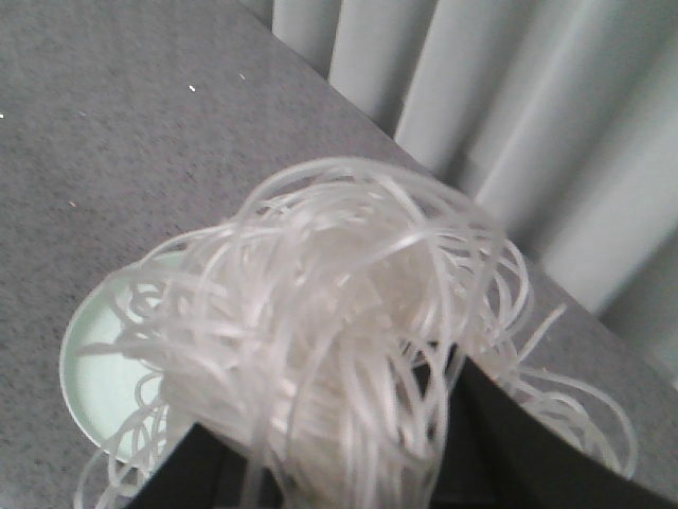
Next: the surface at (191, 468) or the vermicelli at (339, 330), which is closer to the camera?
the surface at (191, 468)
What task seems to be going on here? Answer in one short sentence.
The gripper seems to be handling a tangle of white, noodle-like strands.
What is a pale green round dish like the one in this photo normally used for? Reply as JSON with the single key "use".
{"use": "holding or serving food"}
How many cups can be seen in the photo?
None
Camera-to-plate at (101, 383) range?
39.1 cm
